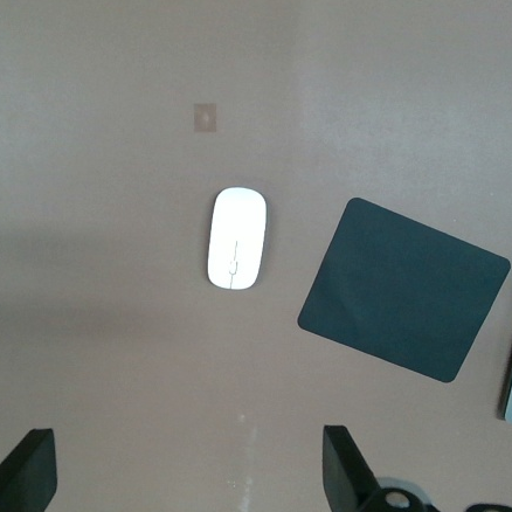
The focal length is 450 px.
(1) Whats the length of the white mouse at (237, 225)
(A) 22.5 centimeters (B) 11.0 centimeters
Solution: B
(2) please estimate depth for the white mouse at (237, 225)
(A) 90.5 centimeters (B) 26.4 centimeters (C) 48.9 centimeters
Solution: C
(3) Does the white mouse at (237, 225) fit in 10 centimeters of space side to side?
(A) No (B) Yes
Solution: B
